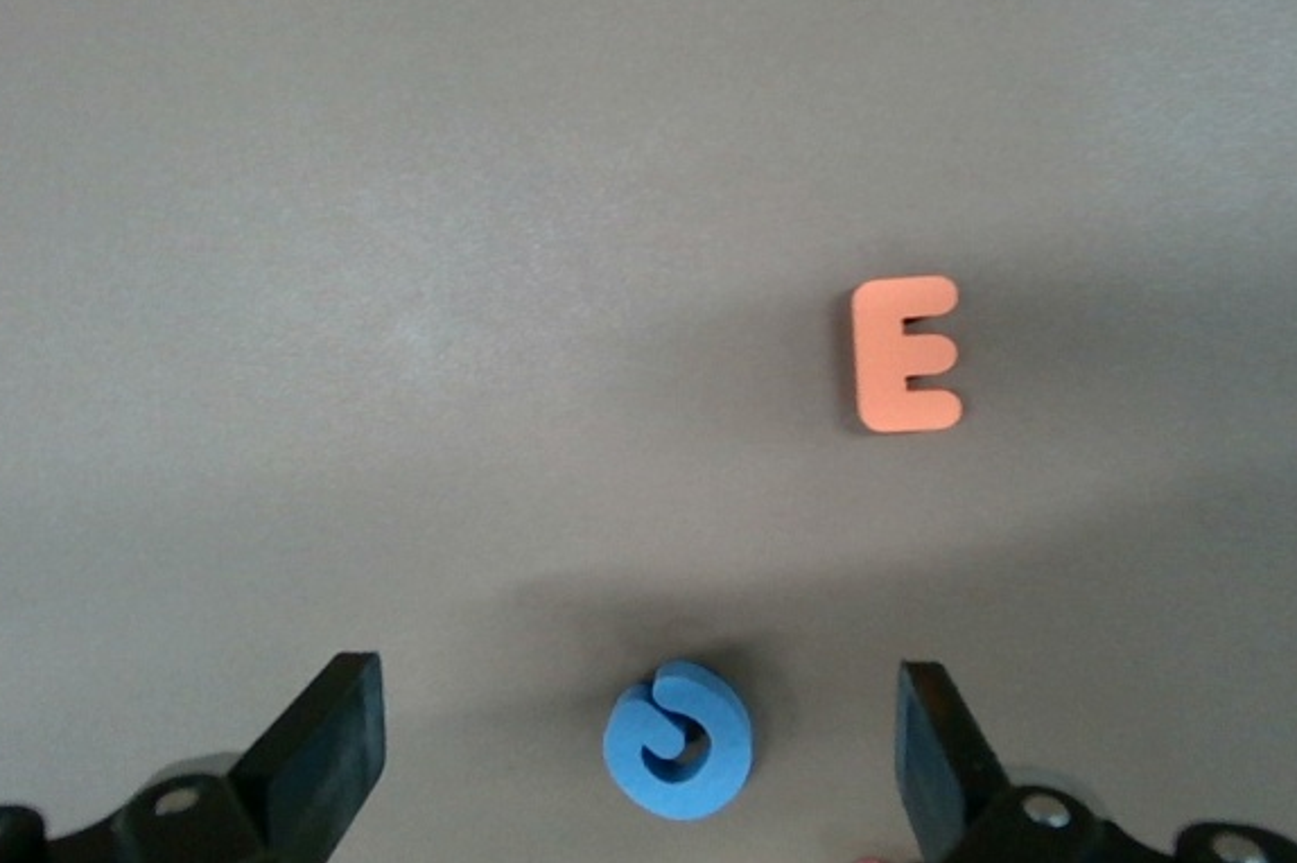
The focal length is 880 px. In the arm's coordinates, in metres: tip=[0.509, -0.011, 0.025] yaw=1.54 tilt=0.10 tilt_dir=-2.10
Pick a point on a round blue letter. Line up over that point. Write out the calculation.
Round blue letter: pixel (679, 737)
Going straight down, the gripper lands at: (662, 641)
Gap right in the picture ~ 0.004 m
Gap up in the picture ~ -0.019 m
Picture right, in the arm's axes = (cos(yaw), sin(yaw)) = (cos(1.54), sin(1.54)) = (0.031, 1.000)
Picture up, in the arm's axes = (-sin(yaw), cos(yaw)) = (-1.000, 0.031)
Move = gap right * picture right + gap up * picture up = 0.004 * (0.031, 1.000) + (-0.019) * (-1.000, 0.031) = (0.019, 0.003) m
Goal = tip + move = (0.509, -0.011) + (0.019, 0.003) = (0.528, -0.008) m
Distance to move = sqrt(0.019**2 + 0.003**2) = 0.019 m
Already lined up (within 0.02 m)? 0.019 < 0.02, so yes
